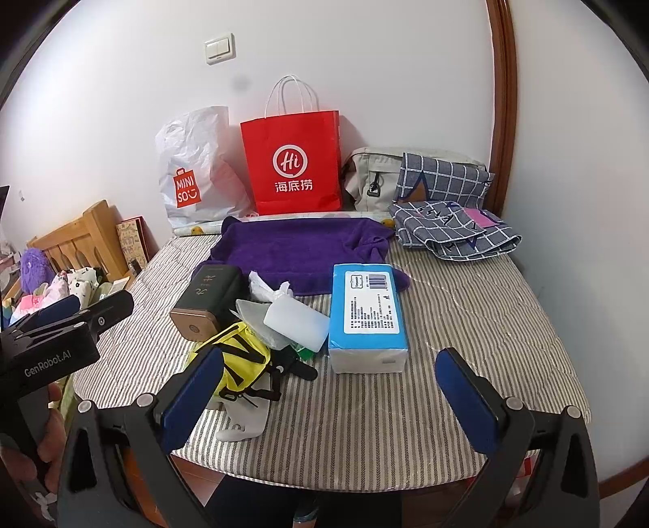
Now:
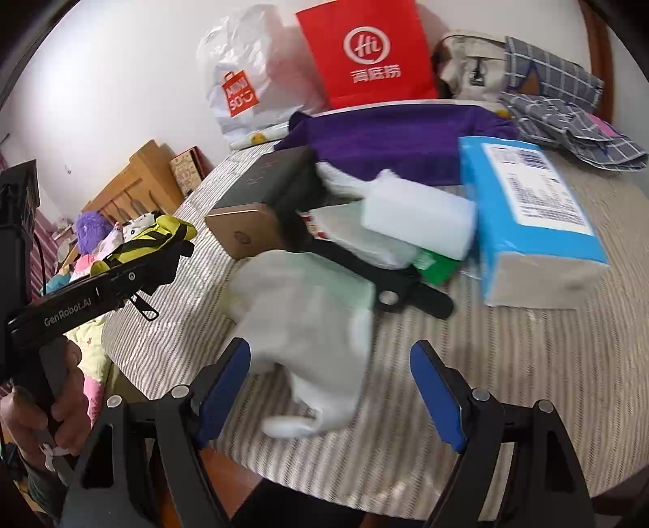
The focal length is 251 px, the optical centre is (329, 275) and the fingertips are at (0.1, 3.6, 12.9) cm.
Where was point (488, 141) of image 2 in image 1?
[351, 269]
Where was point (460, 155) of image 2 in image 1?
[332, 277]
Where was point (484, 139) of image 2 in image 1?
[349, 266]
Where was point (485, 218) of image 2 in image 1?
[329, 328]
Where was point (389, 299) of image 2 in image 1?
[280, 369]
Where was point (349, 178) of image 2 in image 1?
[262, 282]
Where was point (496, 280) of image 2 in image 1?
[333, 361]
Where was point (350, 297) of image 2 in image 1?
[258, 365]
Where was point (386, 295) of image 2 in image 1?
[279, 367]
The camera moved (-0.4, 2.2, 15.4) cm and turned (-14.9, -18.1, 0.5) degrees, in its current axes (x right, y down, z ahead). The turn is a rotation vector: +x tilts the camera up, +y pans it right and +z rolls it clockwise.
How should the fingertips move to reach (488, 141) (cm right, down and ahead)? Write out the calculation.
Match in image 1: (351, 269)
Lens distortion: too large to triangulate
Estimated depth ≈ 17.3 cm
Right of the camera ≈ 14.7 cm
Down from the camera ≈ -12.4 cm
Offset = (right, down, depth) − fingertips = (14.7, -12.4, 17.3) − (0.1, 3.6, 12.9) = (14.6, -16.0, 4.4) cm
Between the fingers? no
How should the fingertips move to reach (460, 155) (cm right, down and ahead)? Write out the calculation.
Match in image 1: (332, 277)
Lens distortion: too large to triangulate
Estimated depth ≈ 20.4 cm
Right of the camera ≈ 13.0 cm
Down from the camera ≈ -12.0 cm
Offset = (right, down, depth) − fingertips = (13.0, -12.0, 20.4) − (0.1, 3.6, 12.9) = (12.9, -15.6, 7.5) cm
Between the fingers? no
